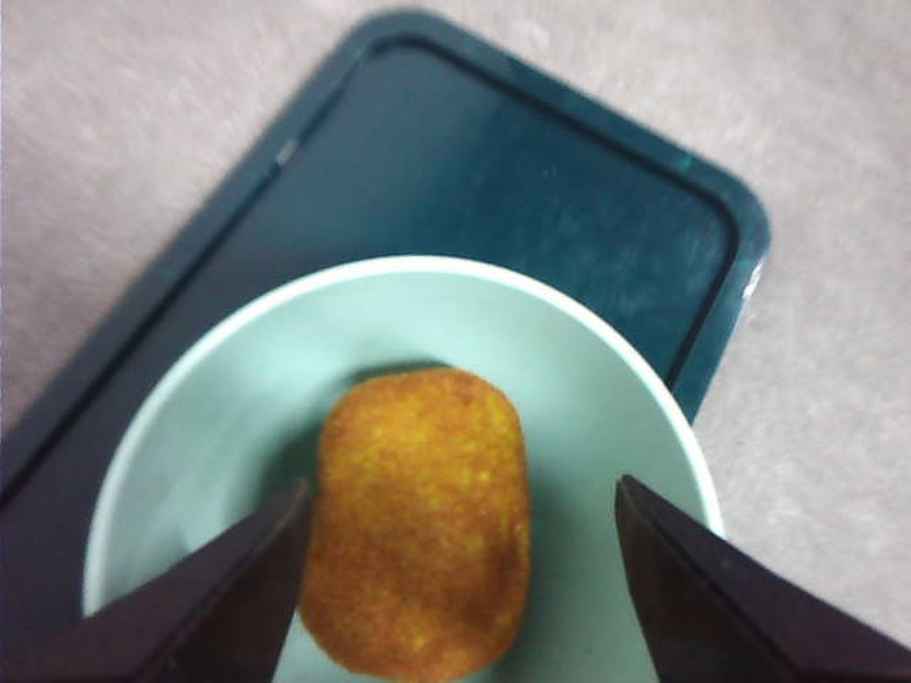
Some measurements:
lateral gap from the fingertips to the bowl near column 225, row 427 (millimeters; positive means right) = -58
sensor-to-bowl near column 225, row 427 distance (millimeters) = 154
